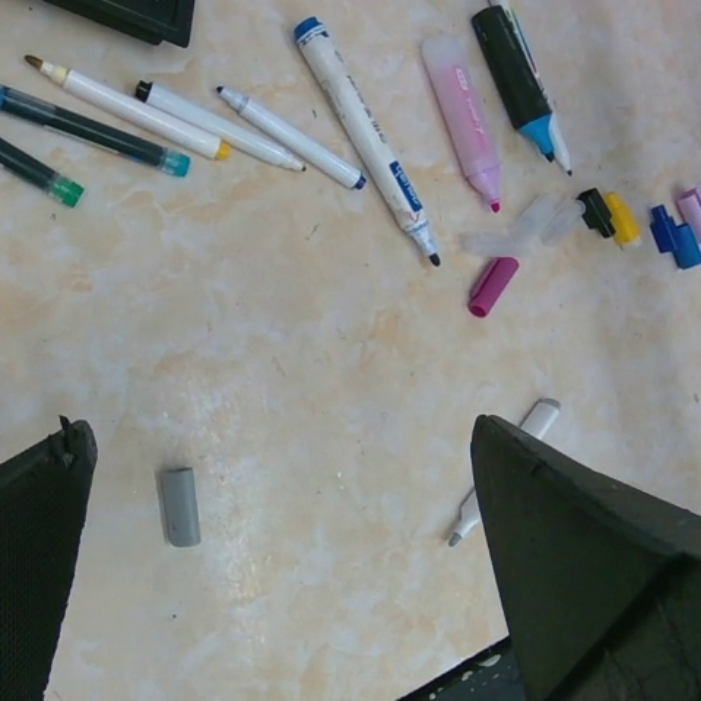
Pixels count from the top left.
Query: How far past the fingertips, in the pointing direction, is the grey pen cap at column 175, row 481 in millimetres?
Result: About 42 millimeters.
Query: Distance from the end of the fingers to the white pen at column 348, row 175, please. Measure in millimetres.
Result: Around 198 millimeters, I'd say.
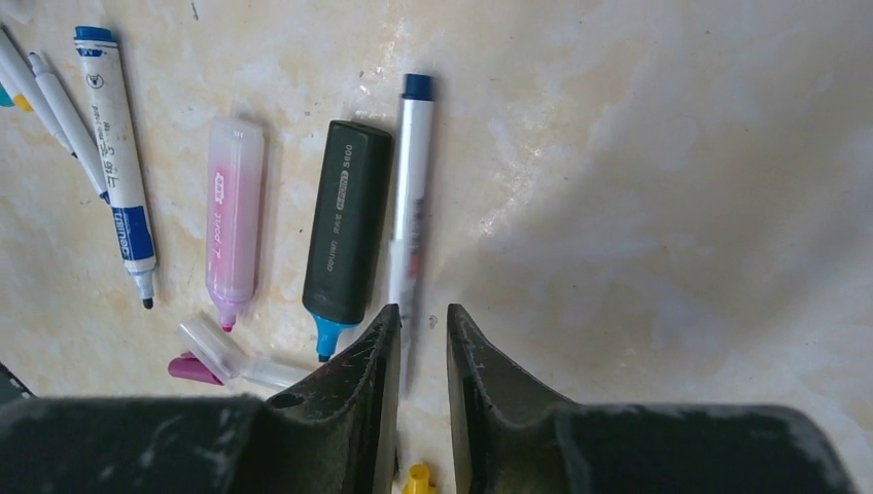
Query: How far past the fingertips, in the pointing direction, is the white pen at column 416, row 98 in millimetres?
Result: About 47 millimeters.
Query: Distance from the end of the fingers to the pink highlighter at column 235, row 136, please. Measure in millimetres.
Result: Around 102 millimeters, I'd say.
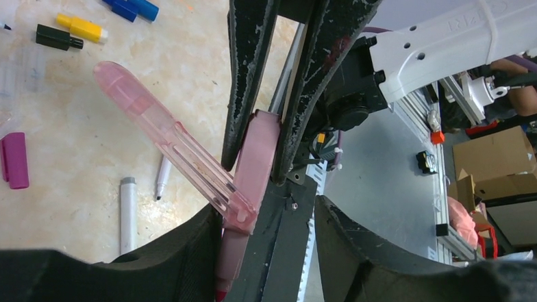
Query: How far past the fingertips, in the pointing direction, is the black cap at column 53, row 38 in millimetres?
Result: About 164 millimeters.
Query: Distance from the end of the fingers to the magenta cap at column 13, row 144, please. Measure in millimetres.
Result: Around 204 millimeters, I'd say.
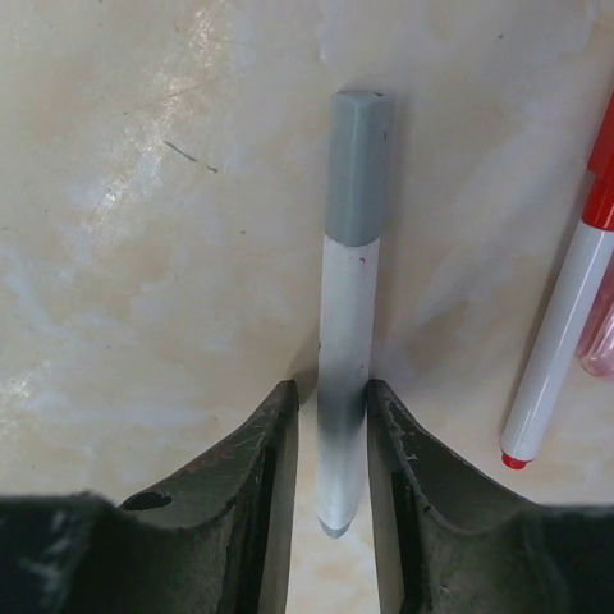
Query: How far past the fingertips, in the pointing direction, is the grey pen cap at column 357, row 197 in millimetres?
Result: About 14 millimeters.
